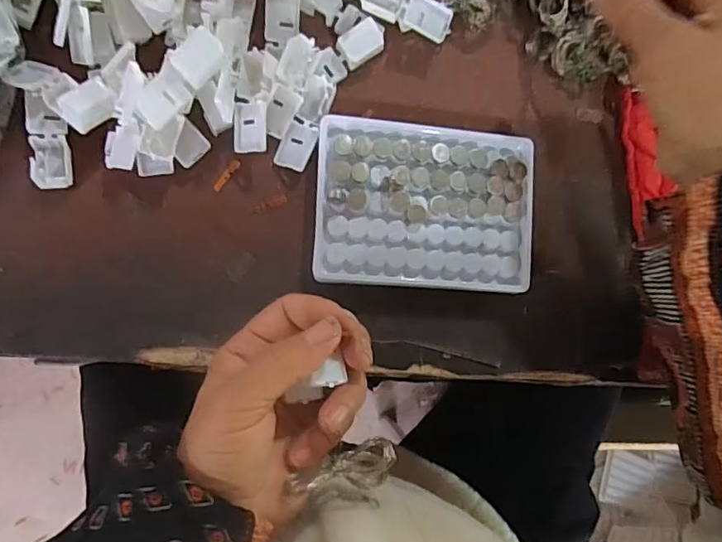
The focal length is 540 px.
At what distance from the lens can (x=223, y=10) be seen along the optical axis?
30.8 centimetres

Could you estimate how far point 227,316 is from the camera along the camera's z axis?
30.8 cm

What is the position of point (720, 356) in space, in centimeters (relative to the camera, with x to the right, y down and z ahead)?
(17.5, 4.2, 25.5)

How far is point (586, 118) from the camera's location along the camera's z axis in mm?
365

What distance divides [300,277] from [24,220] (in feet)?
0.494

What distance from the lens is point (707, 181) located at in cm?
24.7

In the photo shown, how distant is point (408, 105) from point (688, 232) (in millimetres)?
178

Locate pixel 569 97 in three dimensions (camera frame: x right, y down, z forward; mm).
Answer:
(140, -115, 368)

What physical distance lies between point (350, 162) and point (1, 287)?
0.203m

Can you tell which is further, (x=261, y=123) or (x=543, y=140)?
(x=543, y=140)

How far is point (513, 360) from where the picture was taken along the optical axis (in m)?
0.331

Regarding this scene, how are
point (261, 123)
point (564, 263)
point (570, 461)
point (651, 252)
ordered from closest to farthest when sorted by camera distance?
1. point (651, 252)
2. point (261, 123)
3. point (564, 263)
4. point (570, 461)

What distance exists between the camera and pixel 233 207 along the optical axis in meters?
0.320

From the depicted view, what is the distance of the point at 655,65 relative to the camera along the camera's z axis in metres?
0.260

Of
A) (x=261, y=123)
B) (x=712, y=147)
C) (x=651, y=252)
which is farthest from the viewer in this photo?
(x=261, y=123)

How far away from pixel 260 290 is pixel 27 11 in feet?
0.631

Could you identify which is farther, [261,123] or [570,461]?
[570,461]

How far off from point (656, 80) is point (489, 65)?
4.76 inches

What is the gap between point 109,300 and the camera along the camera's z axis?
0.302 metres

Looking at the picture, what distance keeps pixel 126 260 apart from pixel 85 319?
0.129 feet

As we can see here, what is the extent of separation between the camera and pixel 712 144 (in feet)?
0.813

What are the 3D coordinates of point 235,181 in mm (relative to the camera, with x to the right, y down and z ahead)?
(-73, -51, 322)

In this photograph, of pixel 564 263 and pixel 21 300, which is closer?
pixel 21 300
